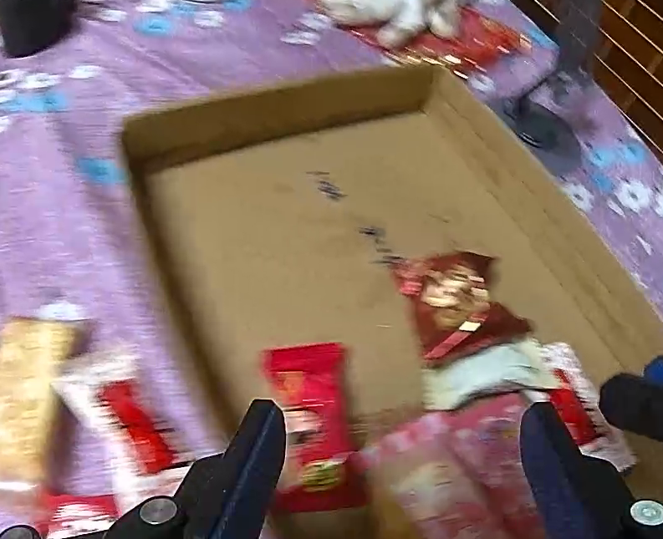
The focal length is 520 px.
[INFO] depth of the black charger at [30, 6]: 28.6 centimetres.
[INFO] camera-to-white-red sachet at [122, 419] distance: 17.8 centimetres.
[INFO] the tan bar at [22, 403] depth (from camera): 17.7 centimetres.
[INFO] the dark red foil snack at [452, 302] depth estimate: 22.0 centimetres.
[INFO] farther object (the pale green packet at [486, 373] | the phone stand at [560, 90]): The phone stand.
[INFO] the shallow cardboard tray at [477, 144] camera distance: 30.5 centimetres.
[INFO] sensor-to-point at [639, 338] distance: 23.7 centimetres.
